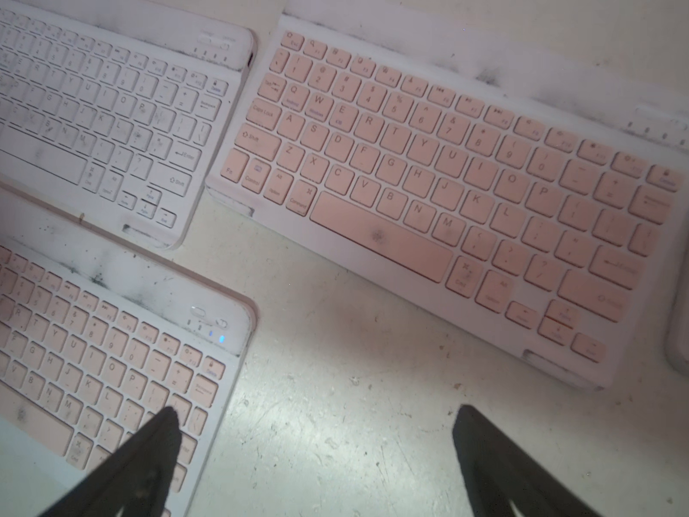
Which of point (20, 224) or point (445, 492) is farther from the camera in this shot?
point (20, 224)

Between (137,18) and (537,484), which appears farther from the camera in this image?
(137,18)

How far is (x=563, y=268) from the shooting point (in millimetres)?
170

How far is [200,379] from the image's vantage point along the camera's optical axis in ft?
0.571

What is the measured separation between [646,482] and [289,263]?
20.9 centimetres

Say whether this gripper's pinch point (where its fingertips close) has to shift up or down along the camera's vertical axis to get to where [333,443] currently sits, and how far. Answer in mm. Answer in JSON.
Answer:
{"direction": "down", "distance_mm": 49}

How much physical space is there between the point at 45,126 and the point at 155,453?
26.0 cm

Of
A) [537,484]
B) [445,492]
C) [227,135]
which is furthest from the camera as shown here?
[227,135]

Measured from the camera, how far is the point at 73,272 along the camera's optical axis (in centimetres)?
18.6

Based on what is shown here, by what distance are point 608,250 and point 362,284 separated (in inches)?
5.15

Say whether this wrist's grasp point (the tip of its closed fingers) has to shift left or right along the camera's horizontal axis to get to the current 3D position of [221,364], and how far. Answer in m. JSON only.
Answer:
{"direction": "left", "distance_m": 0.069}

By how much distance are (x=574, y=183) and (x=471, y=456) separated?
0.501 feet

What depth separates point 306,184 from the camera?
0.598 ft

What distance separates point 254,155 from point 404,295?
0.127m

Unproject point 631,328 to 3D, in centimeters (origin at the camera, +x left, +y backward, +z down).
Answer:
(-14.7, -16.5, 3.4)

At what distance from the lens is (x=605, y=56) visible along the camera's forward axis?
18.1 centimetres

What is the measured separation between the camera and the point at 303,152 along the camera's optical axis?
7.25 inches

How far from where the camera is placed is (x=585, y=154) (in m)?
0.175

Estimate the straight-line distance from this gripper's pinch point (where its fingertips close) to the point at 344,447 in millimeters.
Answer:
88

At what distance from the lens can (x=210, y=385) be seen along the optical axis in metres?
0.174

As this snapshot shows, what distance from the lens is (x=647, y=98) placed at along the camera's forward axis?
17.7 cm

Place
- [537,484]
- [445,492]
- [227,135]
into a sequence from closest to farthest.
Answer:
[537,484]
[445,492]
[227,135]

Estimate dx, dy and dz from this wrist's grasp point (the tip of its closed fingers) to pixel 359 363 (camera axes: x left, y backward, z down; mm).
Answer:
(-17, -76, 7)

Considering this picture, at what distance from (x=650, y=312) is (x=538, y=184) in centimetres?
8.1

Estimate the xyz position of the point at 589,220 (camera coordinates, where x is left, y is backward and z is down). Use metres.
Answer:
(-0.132, -0.171, -0.019)

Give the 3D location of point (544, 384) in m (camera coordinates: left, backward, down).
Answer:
(-0.105, -0.165, 0.062)
